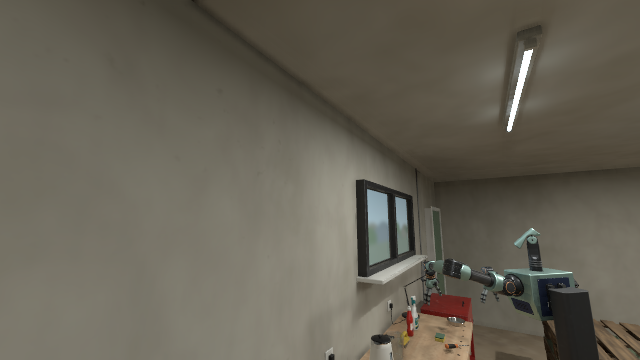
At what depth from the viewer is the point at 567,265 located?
13.262ft

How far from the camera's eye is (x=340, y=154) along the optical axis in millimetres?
1826

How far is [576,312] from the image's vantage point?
132.6 centimetres

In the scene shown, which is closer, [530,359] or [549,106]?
[549,106]

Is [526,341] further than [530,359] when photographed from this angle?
Yes

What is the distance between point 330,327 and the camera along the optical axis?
1.519 meters

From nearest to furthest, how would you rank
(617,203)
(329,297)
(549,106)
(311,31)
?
(311,31) < (329,297) < (549,106) < (617,203)

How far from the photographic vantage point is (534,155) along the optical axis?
312.8 centimetres

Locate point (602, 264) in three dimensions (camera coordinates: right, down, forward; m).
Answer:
(4.222, 1.263, 3.842)

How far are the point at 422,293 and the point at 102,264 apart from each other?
12.369 feet

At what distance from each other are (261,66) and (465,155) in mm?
2807

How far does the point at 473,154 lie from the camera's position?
3.077 metres

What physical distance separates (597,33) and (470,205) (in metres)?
4.256

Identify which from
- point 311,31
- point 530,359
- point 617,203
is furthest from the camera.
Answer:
point 617,203

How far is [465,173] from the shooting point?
429.1 centimetres

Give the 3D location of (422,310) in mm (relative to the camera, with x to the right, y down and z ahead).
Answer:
(1113, 1418, 2793)

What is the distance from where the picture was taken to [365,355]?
5.926 ft

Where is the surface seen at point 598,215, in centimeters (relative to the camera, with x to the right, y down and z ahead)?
(426.1, 54.3, 393.3)

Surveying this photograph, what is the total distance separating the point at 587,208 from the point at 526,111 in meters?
3.539

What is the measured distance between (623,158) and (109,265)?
516.1cm

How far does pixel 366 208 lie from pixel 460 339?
4.295ft

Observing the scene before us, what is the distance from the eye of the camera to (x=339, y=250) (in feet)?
5.551

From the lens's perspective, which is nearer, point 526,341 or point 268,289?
point 268,289
